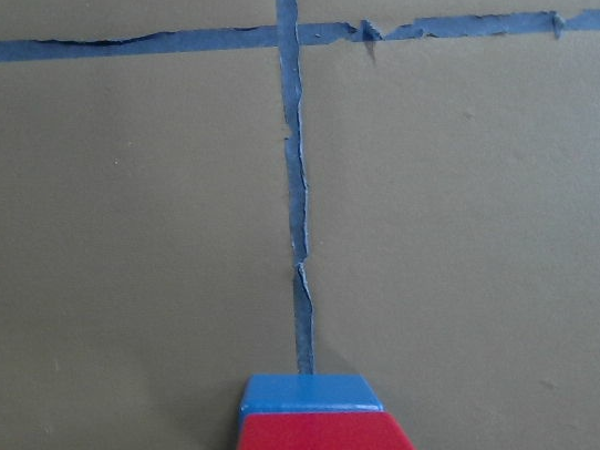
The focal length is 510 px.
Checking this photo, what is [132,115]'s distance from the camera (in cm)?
23.3

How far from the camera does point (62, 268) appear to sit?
0.227m

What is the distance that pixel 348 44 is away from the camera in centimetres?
23.9

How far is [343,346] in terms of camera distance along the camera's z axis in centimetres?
23.0

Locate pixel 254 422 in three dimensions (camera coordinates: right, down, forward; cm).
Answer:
(-1.5, 6.4, 16.7)

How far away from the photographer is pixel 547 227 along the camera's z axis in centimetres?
23.7

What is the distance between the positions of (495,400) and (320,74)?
6.57 inches

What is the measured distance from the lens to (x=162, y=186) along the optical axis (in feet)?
0.760

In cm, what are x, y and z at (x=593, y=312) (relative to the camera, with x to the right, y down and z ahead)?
(13.3, 3.9, 23.5)

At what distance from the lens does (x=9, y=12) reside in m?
0.234

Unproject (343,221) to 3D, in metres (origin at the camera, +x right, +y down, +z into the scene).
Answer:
(0.020, -0.002, 0.234)

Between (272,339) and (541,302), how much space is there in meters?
0.123

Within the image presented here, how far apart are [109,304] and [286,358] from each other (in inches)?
3.25

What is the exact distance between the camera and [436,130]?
238 mm

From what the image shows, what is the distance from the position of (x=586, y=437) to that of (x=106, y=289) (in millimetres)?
224

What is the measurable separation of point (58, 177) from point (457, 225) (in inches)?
7.16

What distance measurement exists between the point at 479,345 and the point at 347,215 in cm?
8.3

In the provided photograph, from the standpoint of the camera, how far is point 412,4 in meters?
0.242
